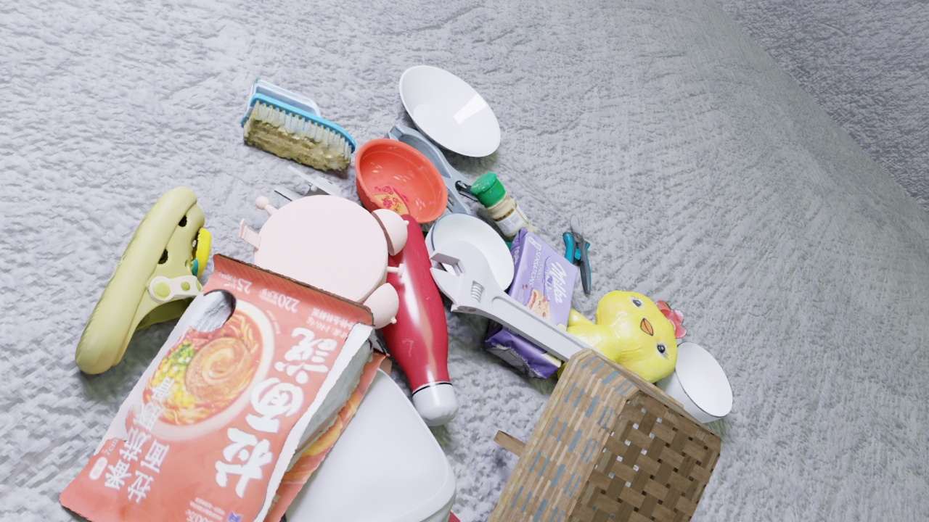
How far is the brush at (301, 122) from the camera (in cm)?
80.2
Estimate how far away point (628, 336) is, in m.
0.84
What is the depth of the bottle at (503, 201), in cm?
91.9
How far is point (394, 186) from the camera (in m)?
0.82
